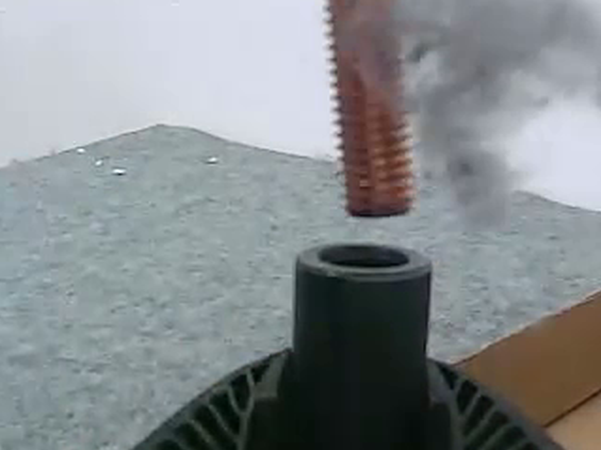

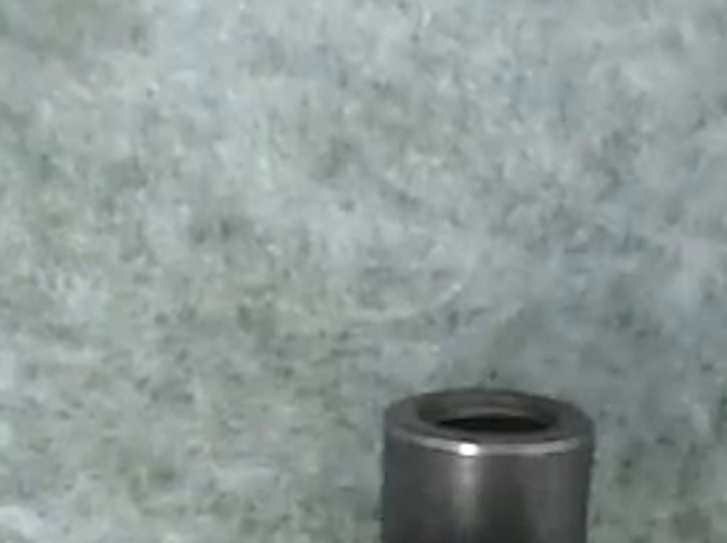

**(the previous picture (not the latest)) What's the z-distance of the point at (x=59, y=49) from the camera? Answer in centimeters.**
about 90.5 cm

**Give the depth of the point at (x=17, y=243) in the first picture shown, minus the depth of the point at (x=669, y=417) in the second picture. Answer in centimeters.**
37.9 cm

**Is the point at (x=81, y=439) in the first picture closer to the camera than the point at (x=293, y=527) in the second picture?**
no

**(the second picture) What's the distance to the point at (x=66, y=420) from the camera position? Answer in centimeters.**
about 13.2 cm

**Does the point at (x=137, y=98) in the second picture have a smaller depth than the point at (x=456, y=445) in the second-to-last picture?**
no

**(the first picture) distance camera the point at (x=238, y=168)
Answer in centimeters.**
about 63.6 cm

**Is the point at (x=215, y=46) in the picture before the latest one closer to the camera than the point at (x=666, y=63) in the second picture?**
no

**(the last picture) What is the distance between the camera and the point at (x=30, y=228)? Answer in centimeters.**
about 13.3 cm

